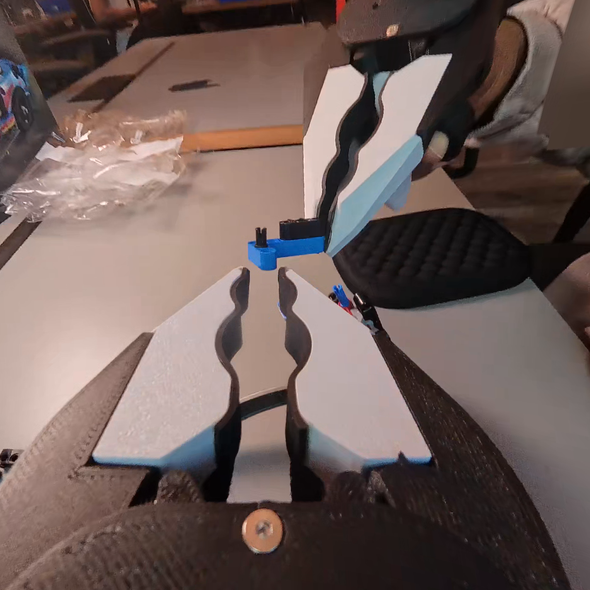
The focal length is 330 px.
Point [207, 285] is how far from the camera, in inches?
13.7 in

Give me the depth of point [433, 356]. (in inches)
11.2 in

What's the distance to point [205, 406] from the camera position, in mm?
72 mm

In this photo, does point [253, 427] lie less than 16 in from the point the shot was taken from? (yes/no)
yes

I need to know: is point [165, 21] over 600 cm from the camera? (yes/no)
no

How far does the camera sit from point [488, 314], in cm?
31.6 cm

